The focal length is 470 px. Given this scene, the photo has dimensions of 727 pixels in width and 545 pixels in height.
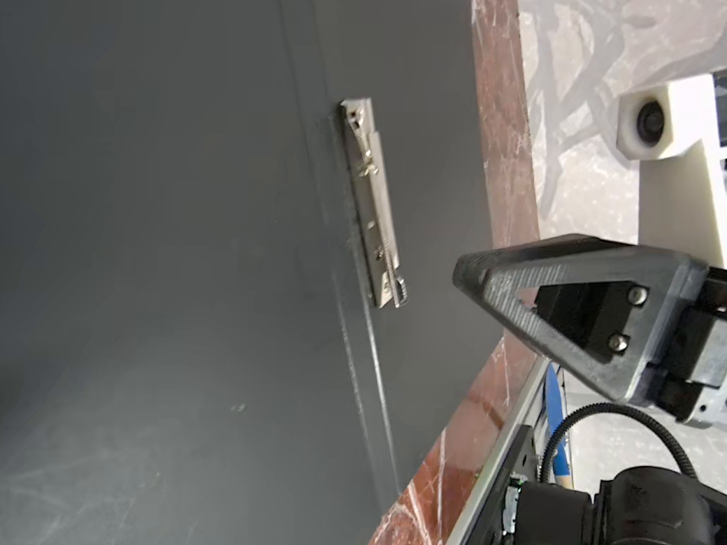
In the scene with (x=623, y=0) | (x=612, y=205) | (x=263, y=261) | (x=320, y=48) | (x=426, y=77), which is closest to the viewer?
(x=263, y=261)

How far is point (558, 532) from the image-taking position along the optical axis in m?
0.390

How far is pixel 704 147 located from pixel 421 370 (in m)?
0.170

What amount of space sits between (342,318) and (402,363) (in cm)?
7.0

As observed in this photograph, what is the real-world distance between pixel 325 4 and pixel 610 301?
18.4 centimetres

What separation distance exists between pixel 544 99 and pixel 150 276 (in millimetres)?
599

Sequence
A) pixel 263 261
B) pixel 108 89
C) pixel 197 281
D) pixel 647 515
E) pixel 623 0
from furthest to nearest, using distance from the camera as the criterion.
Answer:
pixel 623 0
pixel 647 515
pixel 263 261
pixel 197 281
pixel 108 89

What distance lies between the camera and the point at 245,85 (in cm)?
17.8

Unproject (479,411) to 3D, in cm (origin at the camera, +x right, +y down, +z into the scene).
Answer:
(9.3, 11.0, 40.5)

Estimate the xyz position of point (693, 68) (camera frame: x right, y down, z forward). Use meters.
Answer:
(0.337, -0.196, 0.568)

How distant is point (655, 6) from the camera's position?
1.863 feet

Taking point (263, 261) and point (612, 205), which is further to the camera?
point (612, 205)

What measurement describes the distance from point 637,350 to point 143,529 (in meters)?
0.213

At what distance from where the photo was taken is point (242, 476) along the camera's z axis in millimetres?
166

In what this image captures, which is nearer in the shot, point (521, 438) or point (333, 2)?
point (333, 2)

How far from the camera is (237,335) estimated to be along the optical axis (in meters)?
0.169

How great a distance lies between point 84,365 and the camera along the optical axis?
0.387 feet

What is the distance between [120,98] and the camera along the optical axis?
0.436 ft

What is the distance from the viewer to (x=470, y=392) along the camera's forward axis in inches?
15.23

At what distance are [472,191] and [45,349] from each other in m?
0.351

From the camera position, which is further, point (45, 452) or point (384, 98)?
point (384, 98)

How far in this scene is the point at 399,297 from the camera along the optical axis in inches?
11.01

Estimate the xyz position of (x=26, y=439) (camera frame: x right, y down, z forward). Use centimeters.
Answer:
(-8.4, 3.9, 10.4)
